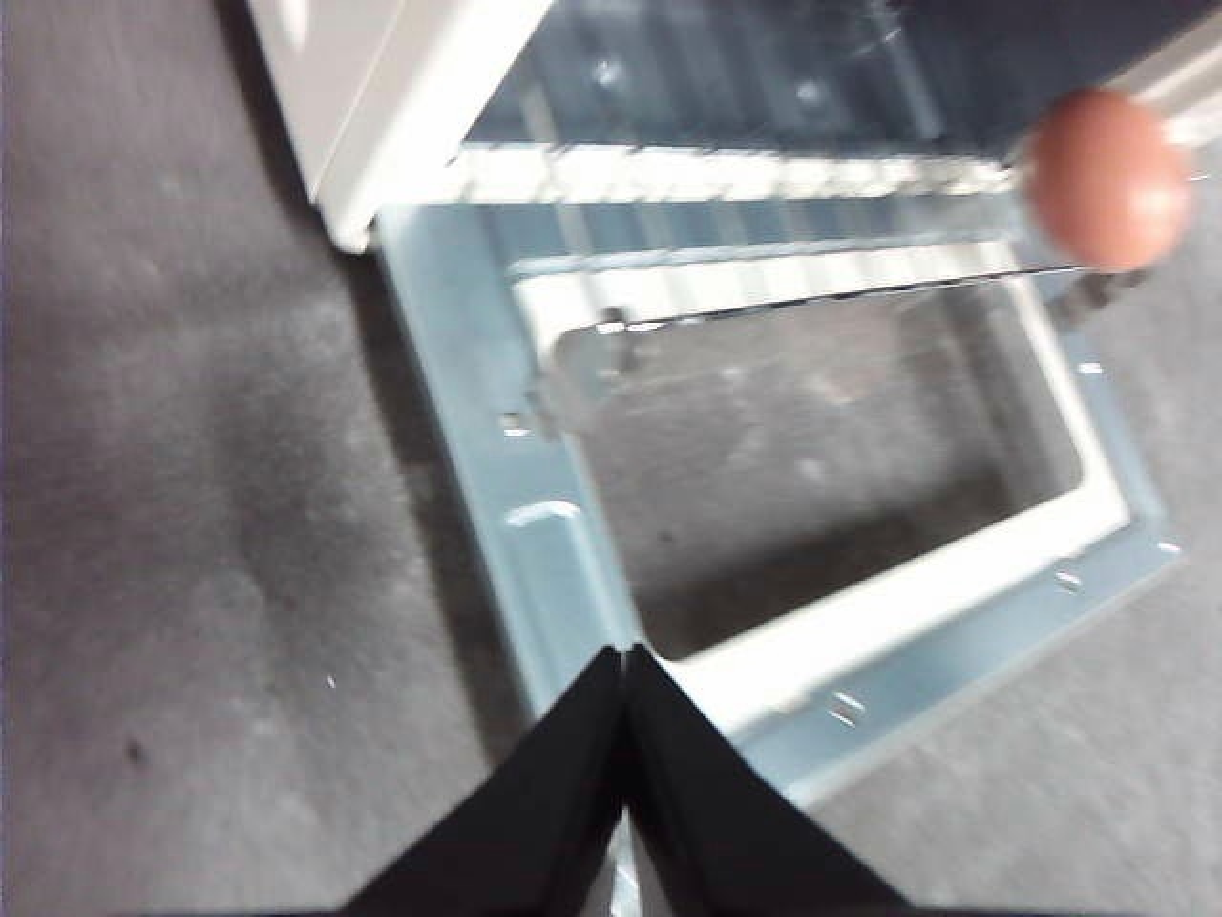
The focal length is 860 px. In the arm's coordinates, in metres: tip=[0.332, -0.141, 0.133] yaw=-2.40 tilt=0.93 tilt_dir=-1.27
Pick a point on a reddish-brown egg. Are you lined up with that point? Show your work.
Reddish-brown egg: pixel (1110, 176)
Going straight down, the gripper lands at: (407, 756)
Error right in the image ≈ 0.177 m
Error up in the image ≈ 0.176 m
Image right, in the arm's axes = (cos(yaw), sin(yaw)) = (cos(-2.40), sin(-2.40)) = (-0.737, -0.675)
Image up, in the arm's axes = (-sin(yaw), cos(yaw)) = (0.675, -0.737)
Move = error right × image right + error up × image up = 0.177 × (-0.737, -0.675) + 0.176 × (0.675, -0.737) = (-0.012, -0.249) m
Target = tip + move = (0.332, -0.141) + (-0.012, -0.249) = (0.320, -0.390) m
Length of the move = √((-0.012)² + (-0.249)²) = 0.249 m
Lined up (within 0.02 m)? 0.249 ≥ 0.02, so no
